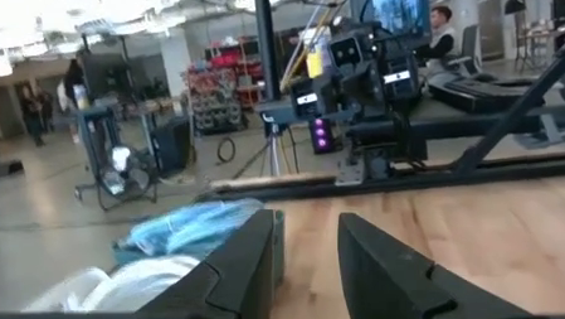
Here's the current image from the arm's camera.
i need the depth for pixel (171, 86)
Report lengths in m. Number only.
4.61
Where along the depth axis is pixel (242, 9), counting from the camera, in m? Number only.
4.61
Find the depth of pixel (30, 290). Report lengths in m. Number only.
2.28
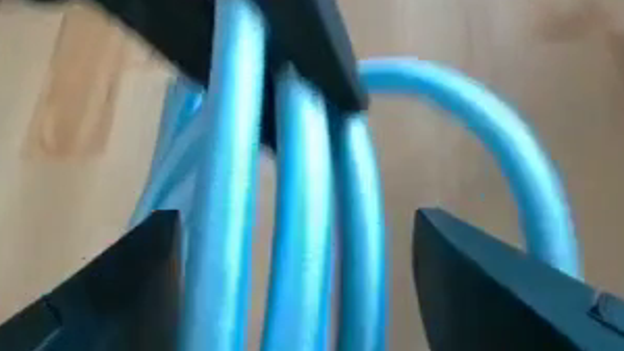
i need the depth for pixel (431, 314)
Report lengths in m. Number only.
0.11
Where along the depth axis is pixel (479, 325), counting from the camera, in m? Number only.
0.09
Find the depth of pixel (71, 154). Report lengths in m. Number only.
0.29
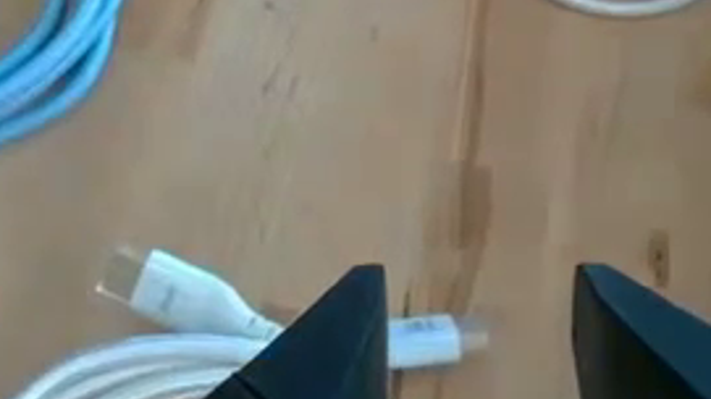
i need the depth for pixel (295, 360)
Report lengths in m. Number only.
0.08
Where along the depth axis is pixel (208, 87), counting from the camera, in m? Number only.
0.30
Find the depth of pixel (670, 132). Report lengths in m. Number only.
0.31
